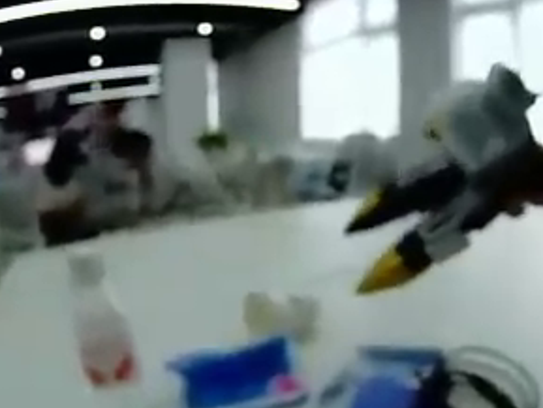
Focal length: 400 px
Input: how far away is the point at (153, 8) from the camera in this shot
Use feet. Reply in plain English.
Output: 16.3 feet, roughly.
Input: From where this photo was taken, how far away is the point at (226, 264) (feet)? Reply in plain English.
Output: The point at (226, 264) sits about 2.7 feet away.
Input: Compute the norm of the vector from the point at (500, 98) to the point at (85, 145). Use feet. Reply in plain English.
Output: Around 8.3 feet, point to point.
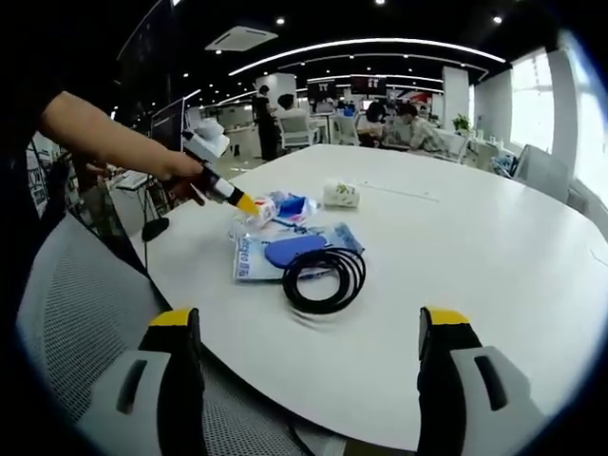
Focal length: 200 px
Input: how far away is the point at (420, 96) from the camera in this shot
Use feet. Reply in plain English.
Output: 13.6 feet, roughly.
Input: From where this photo was taken, how far away is the point at (287, 228) (feet)? Reply in plain English.
Output: The point at (287, 228) sits about 1.4 feet away.
Input: Compute the norm of the vector from the point at (373, 98) to the point at (287, 228). Use feet. Reply in plain English.
Output: Around 10.9 feet, point to point.
